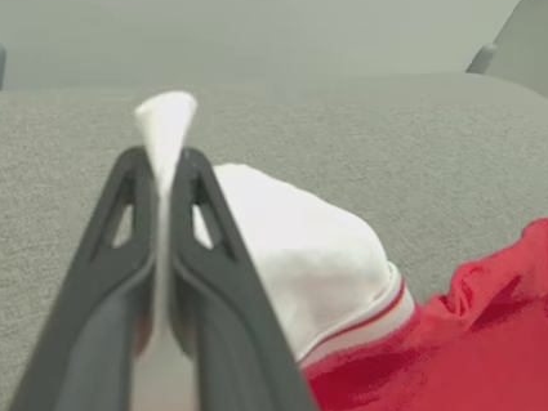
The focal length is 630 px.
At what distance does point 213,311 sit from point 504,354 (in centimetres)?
27.1

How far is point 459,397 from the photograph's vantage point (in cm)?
29.1

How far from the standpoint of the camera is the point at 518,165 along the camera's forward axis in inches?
20.82

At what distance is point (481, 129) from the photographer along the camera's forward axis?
56.7cm

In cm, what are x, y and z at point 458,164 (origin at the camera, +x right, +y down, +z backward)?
(13.1, -3.1, -48.9)

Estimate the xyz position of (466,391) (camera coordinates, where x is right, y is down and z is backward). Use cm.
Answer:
(7.9, 7.8, -29.6)

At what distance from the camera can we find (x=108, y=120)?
367 mm

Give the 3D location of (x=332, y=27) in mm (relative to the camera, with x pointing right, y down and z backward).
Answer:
(86, -263, -939)

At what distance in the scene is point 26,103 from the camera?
1.156 feet

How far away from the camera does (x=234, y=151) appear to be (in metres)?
0.383

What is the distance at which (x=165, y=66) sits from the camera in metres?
0.794

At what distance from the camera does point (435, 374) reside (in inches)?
11.66

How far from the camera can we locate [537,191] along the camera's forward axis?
0.501m

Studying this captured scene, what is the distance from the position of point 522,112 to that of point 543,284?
35.1 centimetres
